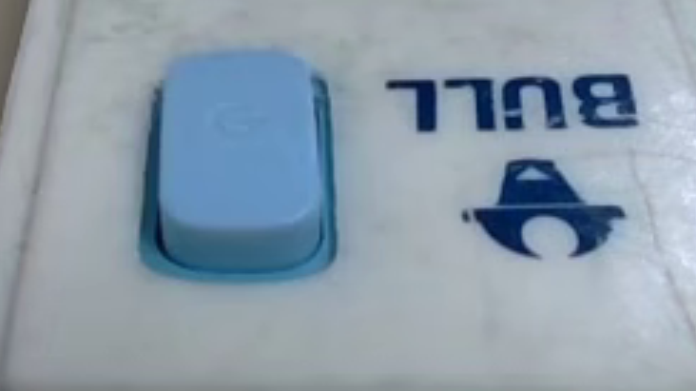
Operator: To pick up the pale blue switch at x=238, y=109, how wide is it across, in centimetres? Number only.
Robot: 1.1
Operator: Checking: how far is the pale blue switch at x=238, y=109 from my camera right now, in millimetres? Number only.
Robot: 77
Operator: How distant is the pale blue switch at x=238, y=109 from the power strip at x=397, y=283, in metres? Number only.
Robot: 0.016
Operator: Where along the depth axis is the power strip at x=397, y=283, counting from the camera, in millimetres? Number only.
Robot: 71
